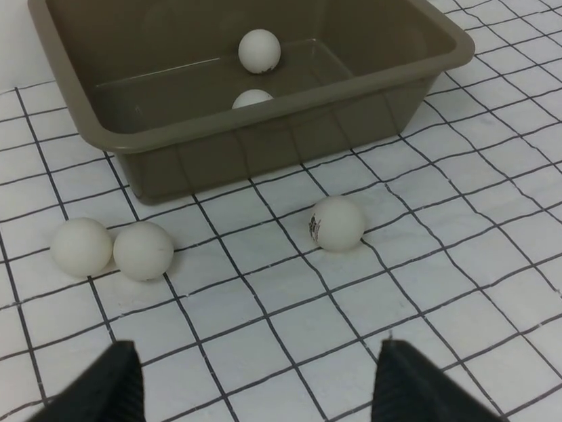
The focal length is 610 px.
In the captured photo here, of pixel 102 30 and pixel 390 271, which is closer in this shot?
pixel 390 271

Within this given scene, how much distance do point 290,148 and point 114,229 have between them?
0.150 metres

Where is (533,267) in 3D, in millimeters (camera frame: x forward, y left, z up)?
(462, -185, -42)

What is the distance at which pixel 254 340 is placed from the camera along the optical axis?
0.394 meters

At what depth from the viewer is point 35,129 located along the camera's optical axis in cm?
52.7

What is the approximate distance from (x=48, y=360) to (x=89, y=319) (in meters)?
0.037

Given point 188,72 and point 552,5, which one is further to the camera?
point 552,5

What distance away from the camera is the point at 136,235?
0.403 m

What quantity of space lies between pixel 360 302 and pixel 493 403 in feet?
0.336

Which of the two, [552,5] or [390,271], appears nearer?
[390,271]

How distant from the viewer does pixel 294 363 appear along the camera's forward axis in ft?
1.264

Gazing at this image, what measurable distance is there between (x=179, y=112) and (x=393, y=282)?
0.243 meters

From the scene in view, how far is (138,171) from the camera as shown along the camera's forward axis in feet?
1.394

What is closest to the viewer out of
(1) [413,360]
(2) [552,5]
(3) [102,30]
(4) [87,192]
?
(1) [413,360]

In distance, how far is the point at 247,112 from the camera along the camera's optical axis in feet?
1.354

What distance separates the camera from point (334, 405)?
0.368 metres

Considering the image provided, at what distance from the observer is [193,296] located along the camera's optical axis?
0.415 meters

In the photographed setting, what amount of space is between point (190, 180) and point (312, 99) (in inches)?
4.32

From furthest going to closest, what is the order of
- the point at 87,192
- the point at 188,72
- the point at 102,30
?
the point at 188,72 → the point at 102,30 → the point at 87,192

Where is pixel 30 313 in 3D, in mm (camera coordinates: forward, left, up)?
(395, 165, -67)

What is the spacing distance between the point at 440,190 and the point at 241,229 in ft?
0.562

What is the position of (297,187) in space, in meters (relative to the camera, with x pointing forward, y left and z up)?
(0.500, -0.014, 0.019)

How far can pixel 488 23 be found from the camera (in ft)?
2.363
